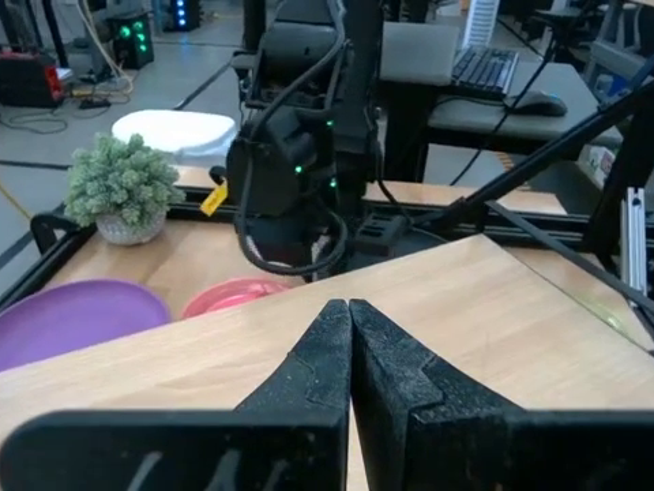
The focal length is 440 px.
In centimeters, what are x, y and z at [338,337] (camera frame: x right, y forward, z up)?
(0.2, 8.3, -1.7)

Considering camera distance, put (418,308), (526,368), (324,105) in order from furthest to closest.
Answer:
(324,105)
(418,308)
(526,368)

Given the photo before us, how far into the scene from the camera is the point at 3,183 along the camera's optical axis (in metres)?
2.582

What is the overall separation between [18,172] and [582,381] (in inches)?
128.71

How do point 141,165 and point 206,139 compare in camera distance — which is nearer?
point 141,165

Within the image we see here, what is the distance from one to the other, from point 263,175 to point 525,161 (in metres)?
0.400

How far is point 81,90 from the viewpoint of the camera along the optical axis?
3.906 meters

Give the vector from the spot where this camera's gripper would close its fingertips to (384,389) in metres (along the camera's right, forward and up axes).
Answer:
(0.003, -0.038, -0.003)

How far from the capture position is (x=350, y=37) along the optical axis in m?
0.542

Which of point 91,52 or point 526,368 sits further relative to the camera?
point 91,52

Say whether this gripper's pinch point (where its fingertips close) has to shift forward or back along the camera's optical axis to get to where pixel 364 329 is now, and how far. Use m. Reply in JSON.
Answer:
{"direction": "back", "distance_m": 0.021}

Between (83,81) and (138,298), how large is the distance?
4469 millimetres

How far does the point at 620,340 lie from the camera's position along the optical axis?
0.984 feet

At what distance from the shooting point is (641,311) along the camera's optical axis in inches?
21.77

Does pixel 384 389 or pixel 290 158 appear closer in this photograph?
pixel 384 389

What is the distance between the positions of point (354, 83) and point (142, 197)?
11.86 inches

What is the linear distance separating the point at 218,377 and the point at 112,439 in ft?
0.785

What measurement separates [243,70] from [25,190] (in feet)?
7.321

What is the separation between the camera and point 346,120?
1.893ft

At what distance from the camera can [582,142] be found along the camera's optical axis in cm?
56.1

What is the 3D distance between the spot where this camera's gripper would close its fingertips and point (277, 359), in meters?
0.176

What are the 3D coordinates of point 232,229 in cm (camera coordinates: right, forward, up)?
(-14.3, 65.9, 2.3)

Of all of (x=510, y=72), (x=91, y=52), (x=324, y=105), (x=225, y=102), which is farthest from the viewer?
(x=91, y=52)

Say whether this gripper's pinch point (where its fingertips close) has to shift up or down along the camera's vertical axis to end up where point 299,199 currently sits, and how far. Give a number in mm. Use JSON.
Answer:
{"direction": "up", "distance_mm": 57}

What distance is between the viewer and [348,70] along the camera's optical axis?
37.2cm

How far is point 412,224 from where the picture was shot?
0.641 meters

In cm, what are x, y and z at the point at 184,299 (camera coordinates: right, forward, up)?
(-17.3, 52.8, -6.5)
